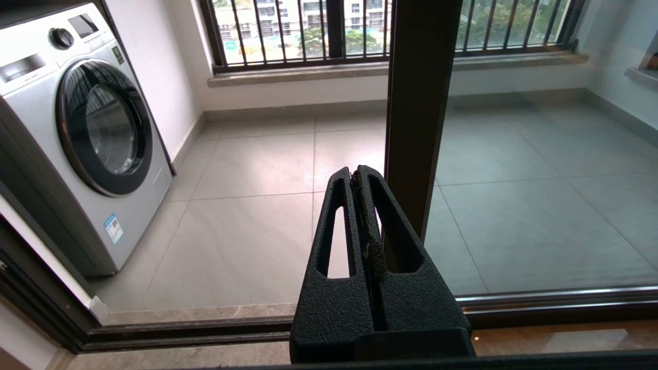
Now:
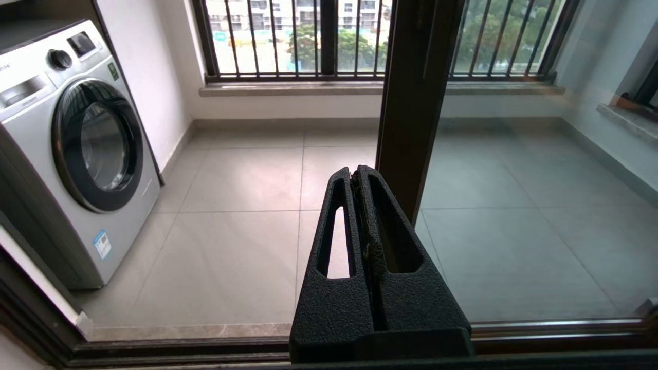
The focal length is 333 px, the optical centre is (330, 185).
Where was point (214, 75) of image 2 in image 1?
[222, 65]
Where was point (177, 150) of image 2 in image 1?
[188, 141]
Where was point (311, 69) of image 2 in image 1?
[319, 53]
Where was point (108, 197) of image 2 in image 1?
[118, 181]
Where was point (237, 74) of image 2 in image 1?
[245, 63]
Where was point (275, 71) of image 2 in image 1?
[283, 57]
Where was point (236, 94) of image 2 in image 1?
[244, 83]
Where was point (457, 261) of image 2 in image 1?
[480, 236]
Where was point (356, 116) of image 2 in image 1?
[367, 99]
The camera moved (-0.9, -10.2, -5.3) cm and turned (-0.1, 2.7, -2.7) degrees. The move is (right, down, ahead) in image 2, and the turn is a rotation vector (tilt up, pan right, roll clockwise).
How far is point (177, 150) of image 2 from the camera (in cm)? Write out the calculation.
In image 1: (188, 141)
Lens distortion: small
Without the rotation = (188, 141) rotated by (0.1, -2.7, 2.7) degrees = (171, 132)
Shift in y = 132 − 150 = -18 px
Pixels from centre = 132 − 185 = -53 px
Depth = (focal length × move down − pixels from centre × move ahead) / shift = (333 × (-10.2) − (-53) × (-5.3)) / (-18) = (-3396.6 − 280.9) / (-18) = -3677.5 / (-18) = 204.3 cm
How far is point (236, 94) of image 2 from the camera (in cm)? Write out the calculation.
In image 1: (244, 83)
Lens distortion: small
Without the rotation = (244, 83) rotated by (0.1, -2.7, 2.7) degrees = (232, 77)
Shift in y = 77 − 94 = -17 px
Pixels from centre = 77 − 185 = -108 px
Depth = (focal length × move down − pixels from centre × move ahead) / shift = (333 × (-10.2) − (-108) × (-5.3)) / (-17) = (-3396.6 − 572.4) / (-17) = -3969 / (-17) = 233.5 cm
